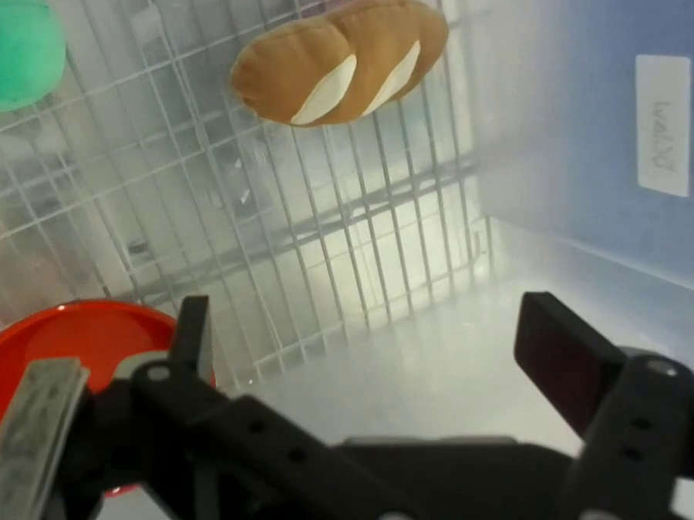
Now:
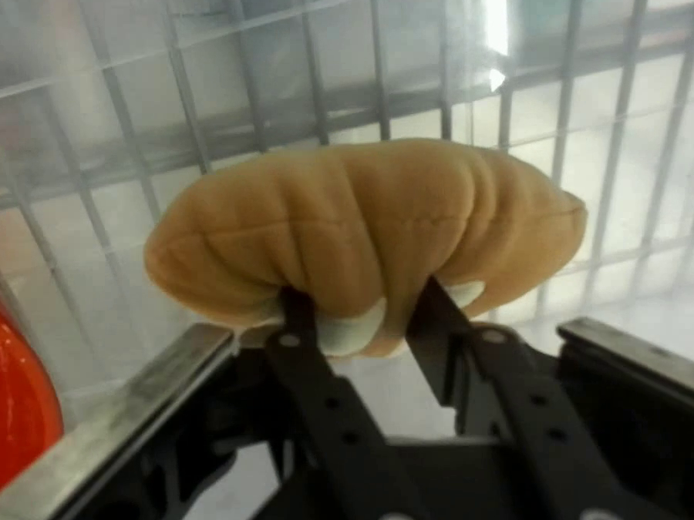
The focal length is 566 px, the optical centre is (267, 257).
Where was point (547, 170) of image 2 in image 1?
[394, 245]
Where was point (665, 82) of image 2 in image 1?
[432, 202]
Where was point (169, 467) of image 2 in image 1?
on the gripper
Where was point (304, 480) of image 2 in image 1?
on the gripper
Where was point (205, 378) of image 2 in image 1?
on the gripper
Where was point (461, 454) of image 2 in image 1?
on the gripper
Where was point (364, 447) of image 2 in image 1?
on the gripper
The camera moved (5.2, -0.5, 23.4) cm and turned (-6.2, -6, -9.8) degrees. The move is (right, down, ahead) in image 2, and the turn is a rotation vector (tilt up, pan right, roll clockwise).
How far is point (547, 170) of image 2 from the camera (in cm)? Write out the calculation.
Same point in image 1: (394, 245)
Lens distortion: small
Corrected for the turn = (394, 245) rotated by (6.2, 6, 9.8) degrees = (464, 210)
Shift in x = 464 − 547 = -83 px
Pixels from centre = 464 − 267 = 197 px
Depth = (focal length × move right − pixels from centre × move ahead) / shift = (566 × 5.2 − 197 × 23.4) / (-83) = (2943.2 − 4609.8) / (-83) = -1666.6 / (-83) = 20.1 cm
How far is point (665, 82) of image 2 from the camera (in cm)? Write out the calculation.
Same point in image 1: (432, 202)
Lens distortion: small
Corrected for the turn = (432, 202) rotated by (6.2, 6, 9.8) degrees = (514, 172)
Shift in x = 514 − 665 = -151 px
Pixels from centre = 514 − 267 = 247 px
Depth = (focal length × move right − pixels from centre × move ahead) / shift = (566 × 5.2 − 247 × 23.4) / (-151) = (2943.2 − 5779.8) / (-151) = -2836.6 / (-151) = 18.8 cm
